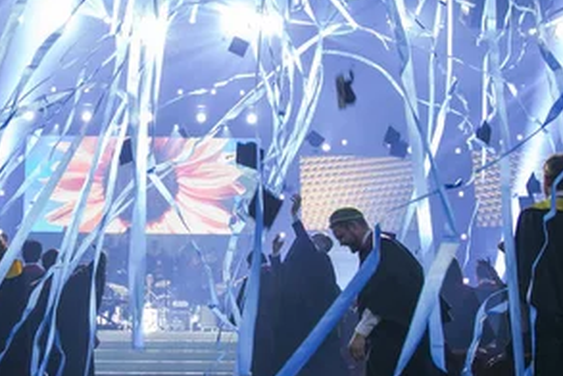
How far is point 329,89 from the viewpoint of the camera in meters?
15.7

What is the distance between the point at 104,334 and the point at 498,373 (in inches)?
440

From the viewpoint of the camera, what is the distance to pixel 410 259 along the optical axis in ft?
15.3

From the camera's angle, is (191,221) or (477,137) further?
(191,221)

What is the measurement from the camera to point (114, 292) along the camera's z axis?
47.9ft

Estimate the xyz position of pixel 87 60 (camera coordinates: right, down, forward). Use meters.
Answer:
(-0.48, -0.32, 1.82)

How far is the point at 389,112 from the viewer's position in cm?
1717

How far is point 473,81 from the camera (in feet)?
55.0

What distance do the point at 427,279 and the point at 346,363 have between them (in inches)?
220

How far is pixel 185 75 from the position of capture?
16.5 metres

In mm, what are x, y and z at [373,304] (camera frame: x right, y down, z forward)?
(517, 664, 4491)

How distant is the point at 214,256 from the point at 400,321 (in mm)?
12497

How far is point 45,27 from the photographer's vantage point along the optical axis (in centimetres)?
1209

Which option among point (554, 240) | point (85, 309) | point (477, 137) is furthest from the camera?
point (85, 309)

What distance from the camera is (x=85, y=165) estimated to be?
14475 millimetres

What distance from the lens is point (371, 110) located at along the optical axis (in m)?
17.2

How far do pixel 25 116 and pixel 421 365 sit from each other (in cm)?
307

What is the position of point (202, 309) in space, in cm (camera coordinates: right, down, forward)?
(-164, 251, 1564)

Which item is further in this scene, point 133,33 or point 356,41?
point 356,41

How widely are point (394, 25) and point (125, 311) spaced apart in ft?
49.5

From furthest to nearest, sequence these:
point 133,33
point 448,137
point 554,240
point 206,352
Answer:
1. point 448,137
2. point 206,352
3. point 554,240
4. point 133,33

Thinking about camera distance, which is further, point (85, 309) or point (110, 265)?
point (110, 265)

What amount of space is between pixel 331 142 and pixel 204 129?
9.76 feet
